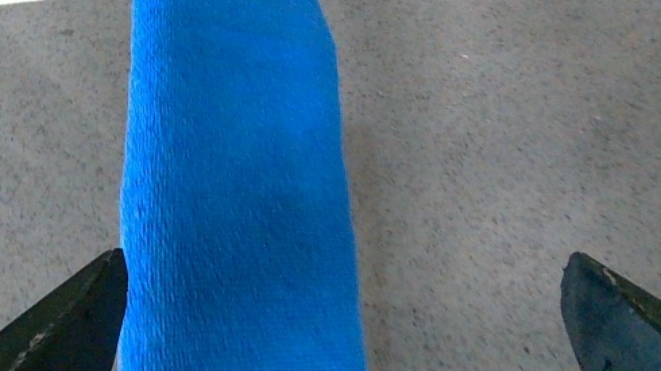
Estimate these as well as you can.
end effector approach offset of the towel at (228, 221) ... 8 cm.
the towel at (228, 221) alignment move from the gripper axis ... Left: 3 cm, down: 5 cm.
